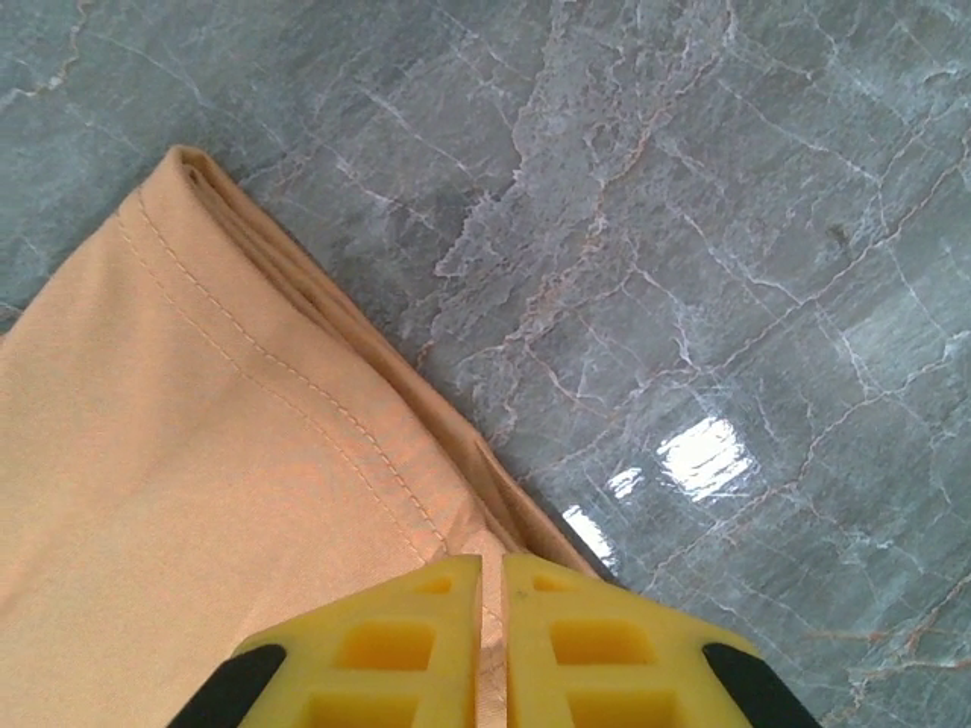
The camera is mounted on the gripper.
Relative to my fingers, the shirt seen at (196, 502) is on my left.
Along the tool axis, the shirt seen at (196, 502) sits beyond the tool tip by 3.4 centimetres.
